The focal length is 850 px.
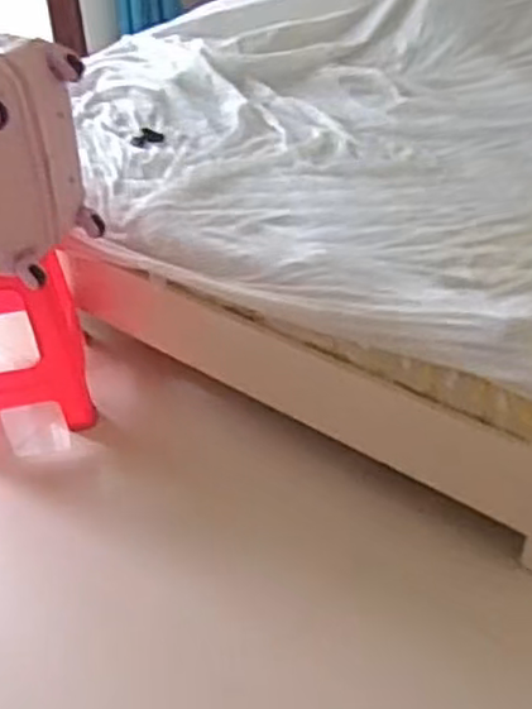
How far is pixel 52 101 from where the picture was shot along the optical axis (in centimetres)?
155.8

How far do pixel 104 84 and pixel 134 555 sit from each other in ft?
4.36

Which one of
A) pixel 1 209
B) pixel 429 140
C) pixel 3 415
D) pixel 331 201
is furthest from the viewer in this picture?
pixel 3 415

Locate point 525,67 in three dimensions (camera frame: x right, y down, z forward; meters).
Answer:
(0.647, -0.723, 2.249)

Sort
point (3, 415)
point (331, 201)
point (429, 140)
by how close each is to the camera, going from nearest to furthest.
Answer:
point (331, 201) → point (429, 140) → point (3, 415)

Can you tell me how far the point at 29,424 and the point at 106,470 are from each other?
0.26 metres

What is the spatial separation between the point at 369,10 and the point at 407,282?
1205 mm

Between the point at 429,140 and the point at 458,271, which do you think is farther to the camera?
the point at 429,140

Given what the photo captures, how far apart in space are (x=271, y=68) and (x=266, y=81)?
0.07 metres

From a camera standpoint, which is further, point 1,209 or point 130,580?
point 130,580

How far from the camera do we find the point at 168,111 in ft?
7.16

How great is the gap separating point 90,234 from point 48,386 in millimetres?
366

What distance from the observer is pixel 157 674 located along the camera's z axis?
231.9 centimetres

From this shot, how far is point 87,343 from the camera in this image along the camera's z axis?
2.24 meters

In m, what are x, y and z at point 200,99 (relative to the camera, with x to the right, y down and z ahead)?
(-0.174, -0.662, 2.227)

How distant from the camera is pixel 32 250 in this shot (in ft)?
5.43

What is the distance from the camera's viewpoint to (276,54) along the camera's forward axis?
2.39 metres

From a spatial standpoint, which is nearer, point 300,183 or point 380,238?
point 380,238

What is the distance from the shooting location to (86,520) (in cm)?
243.0

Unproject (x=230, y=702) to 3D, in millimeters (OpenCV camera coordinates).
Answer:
(-99, 948, 2308)

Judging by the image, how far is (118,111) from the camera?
2.18m

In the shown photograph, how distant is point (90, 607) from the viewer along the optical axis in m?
2.57

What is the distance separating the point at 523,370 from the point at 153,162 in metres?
1.01
